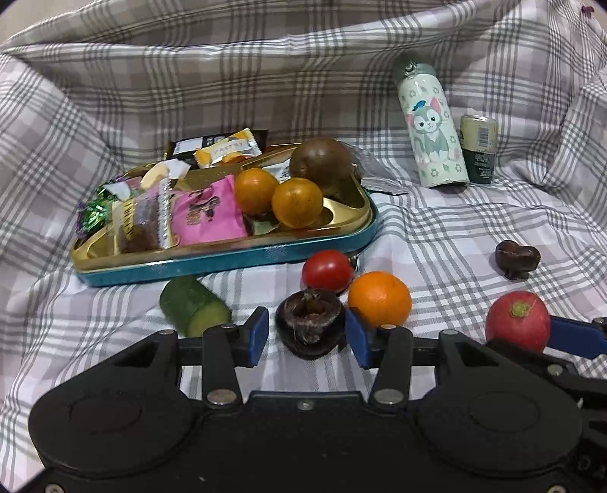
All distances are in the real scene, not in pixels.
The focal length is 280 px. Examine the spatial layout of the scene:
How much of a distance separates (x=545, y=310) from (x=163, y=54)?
41.4cm

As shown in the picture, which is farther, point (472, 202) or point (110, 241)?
point (472, 202)

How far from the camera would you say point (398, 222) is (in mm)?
253

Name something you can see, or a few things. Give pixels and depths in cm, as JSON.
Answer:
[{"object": "dark mangosteen", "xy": [310, 323], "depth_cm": 14.7}]

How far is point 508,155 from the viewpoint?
0.35m

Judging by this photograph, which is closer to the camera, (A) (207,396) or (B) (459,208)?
(A) (207,396)

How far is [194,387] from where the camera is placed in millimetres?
148

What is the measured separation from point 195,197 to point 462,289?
0.785 feet

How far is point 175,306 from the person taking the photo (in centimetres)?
16.6

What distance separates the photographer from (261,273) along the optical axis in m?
0.22

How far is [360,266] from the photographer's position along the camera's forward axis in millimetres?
221

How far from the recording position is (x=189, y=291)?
0.561 ft

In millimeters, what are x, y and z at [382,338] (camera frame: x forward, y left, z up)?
(101, -29, -35)

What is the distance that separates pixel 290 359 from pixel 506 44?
481mm

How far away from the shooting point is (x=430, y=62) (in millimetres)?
312

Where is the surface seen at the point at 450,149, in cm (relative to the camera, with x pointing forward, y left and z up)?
(29.6, -17.5, 11.8)

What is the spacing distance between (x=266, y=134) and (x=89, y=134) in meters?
0.26

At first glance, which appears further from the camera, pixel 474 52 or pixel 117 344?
pixel 474 52
